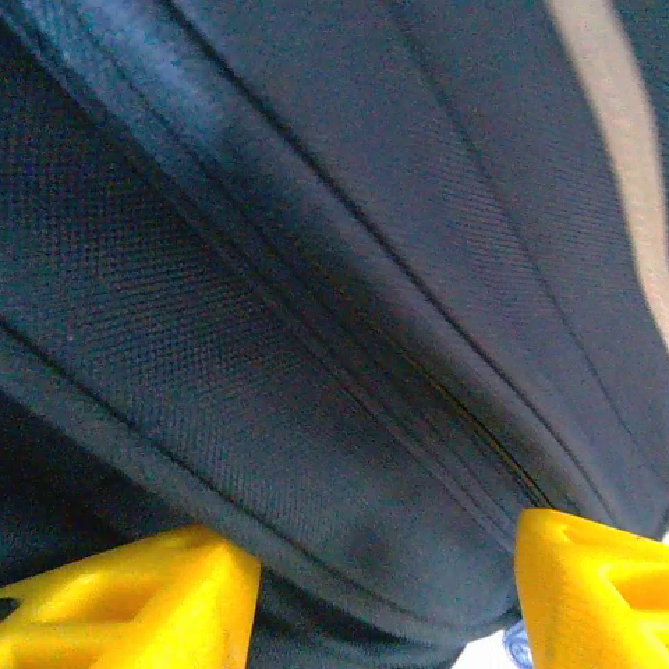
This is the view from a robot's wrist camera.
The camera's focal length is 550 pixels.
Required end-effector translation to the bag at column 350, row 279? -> left by 0.6cm; up by 4.5cm; forward by 0.4cm
